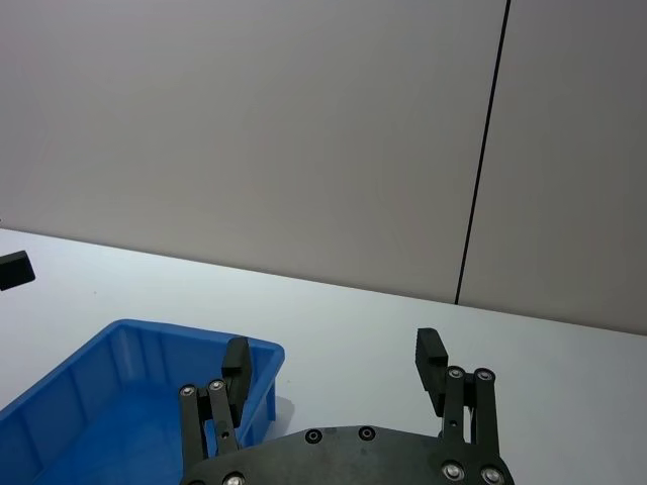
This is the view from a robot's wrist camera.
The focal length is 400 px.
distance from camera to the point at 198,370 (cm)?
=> about 38.6 centimetres
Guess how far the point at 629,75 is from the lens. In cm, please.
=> about 40.7 centimetres
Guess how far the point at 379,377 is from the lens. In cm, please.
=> about 42.8 centimetres
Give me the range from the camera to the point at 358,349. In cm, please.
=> about 47.0 centimetres
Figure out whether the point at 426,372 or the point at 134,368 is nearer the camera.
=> the point at 426,372
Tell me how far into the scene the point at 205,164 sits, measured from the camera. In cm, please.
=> about 59.4 centimetres
